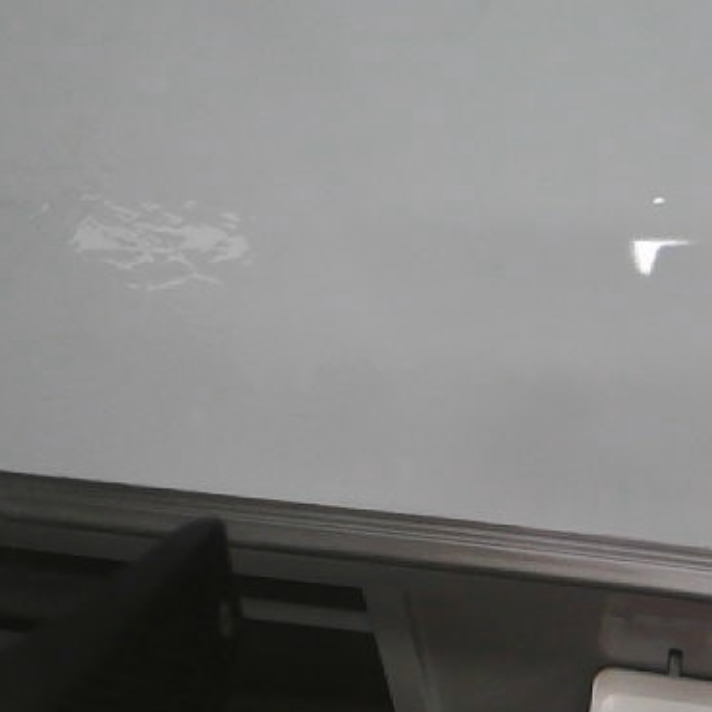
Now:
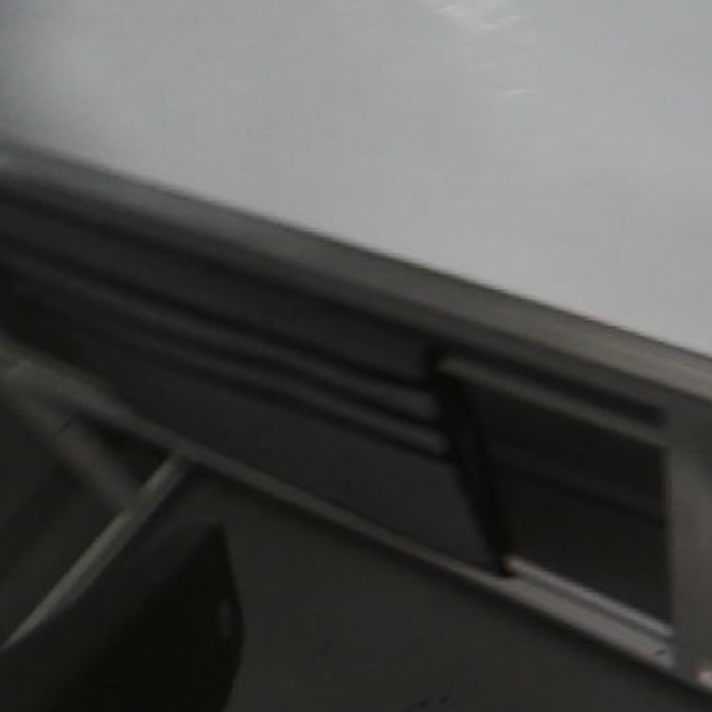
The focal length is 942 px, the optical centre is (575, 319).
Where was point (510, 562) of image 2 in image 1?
out of view
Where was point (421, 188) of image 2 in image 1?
[58, 398]
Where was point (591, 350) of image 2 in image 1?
[261, 531]
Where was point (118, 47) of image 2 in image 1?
out of view
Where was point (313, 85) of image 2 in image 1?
out of view
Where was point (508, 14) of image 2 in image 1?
[131, 215]
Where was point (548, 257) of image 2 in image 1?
[204, 445]
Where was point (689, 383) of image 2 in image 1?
[365, 543]
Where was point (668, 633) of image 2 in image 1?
out of view
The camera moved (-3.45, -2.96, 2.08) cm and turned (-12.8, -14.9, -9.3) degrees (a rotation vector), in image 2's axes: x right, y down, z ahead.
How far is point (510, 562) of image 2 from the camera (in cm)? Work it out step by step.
Same point in image 1: out of view, so can't triangulate
Estimated depth ≈ 72.1 cm
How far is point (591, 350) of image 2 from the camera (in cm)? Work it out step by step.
Same point in image 1: (261, 531)
Lens distortion: small
Corrected for the turn = (261, 531) rotated by (12.8, 14.9, 9.3) degrees = (509, 281)
Parallax in x = 509 - 591 = -82 px
Pixels from centre = 509 - 575 = -66 px
Depth = (focal length · move right - pixels from centre · move ahead) / parallax = (942 · (-3.45) - (-66) · 2.08) / (-82) = (-3249.9 - (-137.28)) / (-82) = -3112.62 / (-82) = 38.0 cm
